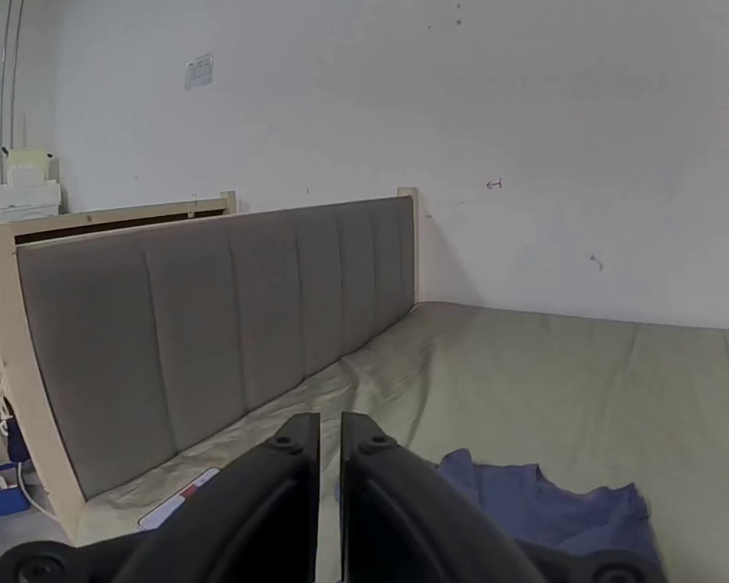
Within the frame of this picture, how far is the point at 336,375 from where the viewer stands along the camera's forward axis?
845 mm

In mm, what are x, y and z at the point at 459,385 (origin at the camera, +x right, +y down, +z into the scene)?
(191, 191, 784)

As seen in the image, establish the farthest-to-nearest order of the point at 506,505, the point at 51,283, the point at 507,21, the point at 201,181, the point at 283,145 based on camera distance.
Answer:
1. the point at 201,181
2. the point at 283,145
3. the point at 507,21
4. the point at 506,505
5. the point at 51,283

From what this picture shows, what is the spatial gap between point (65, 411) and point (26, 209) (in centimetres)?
314.9

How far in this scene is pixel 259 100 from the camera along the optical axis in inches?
60.43

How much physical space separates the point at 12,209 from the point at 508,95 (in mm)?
3416

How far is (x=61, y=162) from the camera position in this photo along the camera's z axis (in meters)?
2.706

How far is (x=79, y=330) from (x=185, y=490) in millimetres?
256

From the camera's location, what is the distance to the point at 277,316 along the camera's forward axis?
72.9 centimetres

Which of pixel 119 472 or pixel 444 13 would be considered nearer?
pixel 119 472

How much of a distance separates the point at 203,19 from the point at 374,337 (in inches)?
69.43

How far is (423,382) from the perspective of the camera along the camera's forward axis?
807 millimetres

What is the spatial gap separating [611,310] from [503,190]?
512 mm

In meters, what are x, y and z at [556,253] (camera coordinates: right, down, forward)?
(0.597, -0.106, 1.150)

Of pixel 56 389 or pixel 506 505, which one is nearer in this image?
pixel 56 389

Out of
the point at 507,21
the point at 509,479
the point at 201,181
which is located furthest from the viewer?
the point at 201,181

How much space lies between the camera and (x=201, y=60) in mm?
1645

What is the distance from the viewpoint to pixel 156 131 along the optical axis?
1.923 metres

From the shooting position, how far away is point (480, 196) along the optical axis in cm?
122.0

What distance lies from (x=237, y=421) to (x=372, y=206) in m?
0.624

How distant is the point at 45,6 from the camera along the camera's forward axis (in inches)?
97.82

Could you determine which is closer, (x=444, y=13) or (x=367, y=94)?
(x=444, y=13)

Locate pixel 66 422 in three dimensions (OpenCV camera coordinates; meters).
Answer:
(-0.363, 0.175, 0.391)
